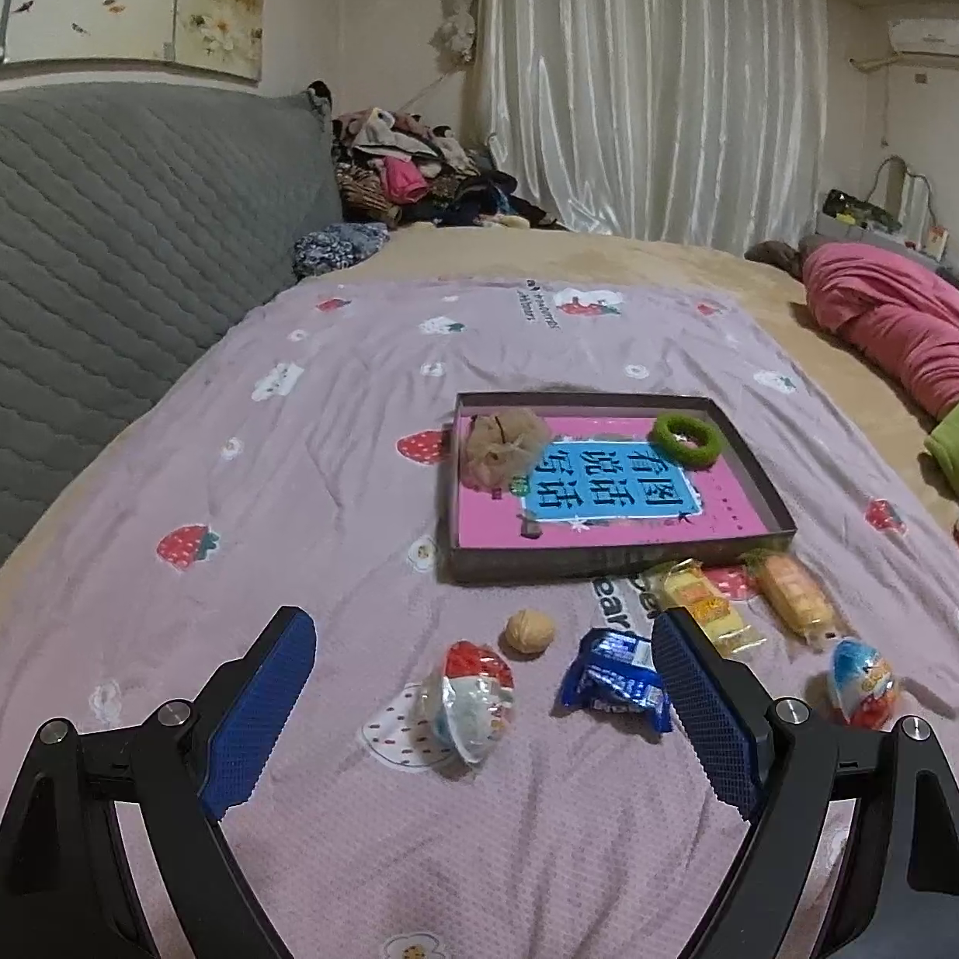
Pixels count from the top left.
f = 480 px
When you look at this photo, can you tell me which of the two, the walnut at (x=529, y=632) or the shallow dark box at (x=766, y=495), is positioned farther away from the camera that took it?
The shallow dark box.

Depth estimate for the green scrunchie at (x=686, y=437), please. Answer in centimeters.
50.9 centimeters.

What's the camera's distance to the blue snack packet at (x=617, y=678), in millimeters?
268 millimeters.

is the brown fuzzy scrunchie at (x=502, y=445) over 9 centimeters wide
No.

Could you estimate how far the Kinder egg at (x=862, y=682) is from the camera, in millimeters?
218 millimeters.

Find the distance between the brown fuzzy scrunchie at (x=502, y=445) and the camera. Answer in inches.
17.5 inches.

